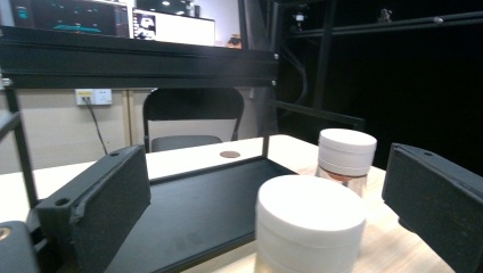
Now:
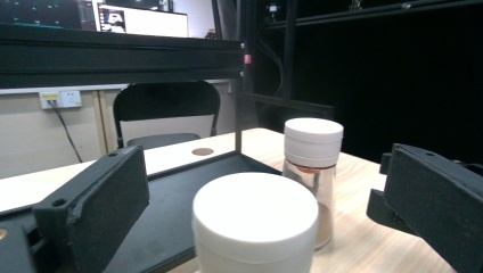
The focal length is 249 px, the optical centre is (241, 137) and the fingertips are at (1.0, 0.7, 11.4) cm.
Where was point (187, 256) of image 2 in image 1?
[225, 248]
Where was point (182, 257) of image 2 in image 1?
[221, 249]
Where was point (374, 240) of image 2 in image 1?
[400, 250]
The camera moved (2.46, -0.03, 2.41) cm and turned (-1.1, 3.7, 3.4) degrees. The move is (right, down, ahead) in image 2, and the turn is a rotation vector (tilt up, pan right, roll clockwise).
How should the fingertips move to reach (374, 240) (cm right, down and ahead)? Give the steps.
Match in image 1: (400, 250)
Lens distortion: small
Corrected for the turn = (400, 250) rotated by (1.1, -3.7, -3.4) degrees = (383, 231)
Disparity in x = 383 − 374 = 9 px, too small to triangulate
Estimated depth ≈ 26.8 cm
Right of the camera ≈ 14.4 cm
Down from the camera ≈ 11.3 cm
From the fingertips = (right, down, depth) − fingertips = (14.4, 11.3, 26.8) − (1.0, 0.7, 11.4) = (13.4, 10.6, 15.4) cm
Would the fingertips close on that exact spot? no
